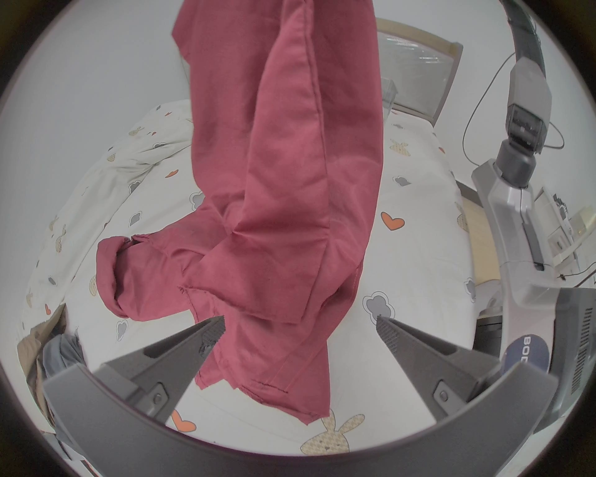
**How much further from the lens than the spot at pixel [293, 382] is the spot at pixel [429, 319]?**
approximately 3.6 centimetres

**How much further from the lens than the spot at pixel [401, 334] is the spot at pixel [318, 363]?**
approximately 8.3 centimetres

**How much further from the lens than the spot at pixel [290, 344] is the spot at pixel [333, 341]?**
approximately 3.2 centimetres

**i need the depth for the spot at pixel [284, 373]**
approximately 13.5 centimetres

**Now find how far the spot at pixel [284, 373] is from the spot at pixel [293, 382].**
approximately 1.4 centimetres

